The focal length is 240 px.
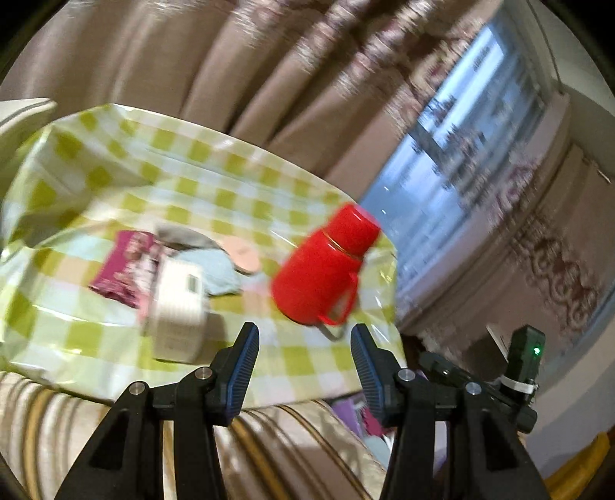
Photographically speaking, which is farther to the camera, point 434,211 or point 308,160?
point 434,211

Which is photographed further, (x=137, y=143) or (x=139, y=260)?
(x=137, y=143)

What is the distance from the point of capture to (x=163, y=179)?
50.0cm

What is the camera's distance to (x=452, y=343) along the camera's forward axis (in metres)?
1.69

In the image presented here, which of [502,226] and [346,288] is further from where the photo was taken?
[502,226]

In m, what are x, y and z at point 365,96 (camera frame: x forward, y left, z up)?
(0.562, -0.187, 0.503)

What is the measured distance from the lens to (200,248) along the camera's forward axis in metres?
0.40

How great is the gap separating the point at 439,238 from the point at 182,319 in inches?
59.59

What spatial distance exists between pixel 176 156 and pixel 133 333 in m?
0.48

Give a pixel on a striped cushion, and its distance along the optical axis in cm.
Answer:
[288,442], 21.2 cm

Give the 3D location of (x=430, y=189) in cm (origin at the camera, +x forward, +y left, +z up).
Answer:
(103.6, -64.5, 38.2)

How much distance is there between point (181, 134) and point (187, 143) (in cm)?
3.3

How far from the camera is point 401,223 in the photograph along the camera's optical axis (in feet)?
3.79

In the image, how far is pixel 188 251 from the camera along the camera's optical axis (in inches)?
15.05

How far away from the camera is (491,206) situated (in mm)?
1005

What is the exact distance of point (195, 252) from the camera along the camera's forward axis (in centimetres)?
38.5

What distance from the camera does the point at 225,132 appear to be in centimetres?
58.1

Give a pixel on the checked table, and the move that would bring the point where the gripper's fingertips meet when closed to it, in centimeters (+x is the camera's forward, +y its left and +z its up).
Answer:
(192,185), offset (41.9, 29.0, 24.2)

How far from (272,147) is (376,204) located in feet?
1.91
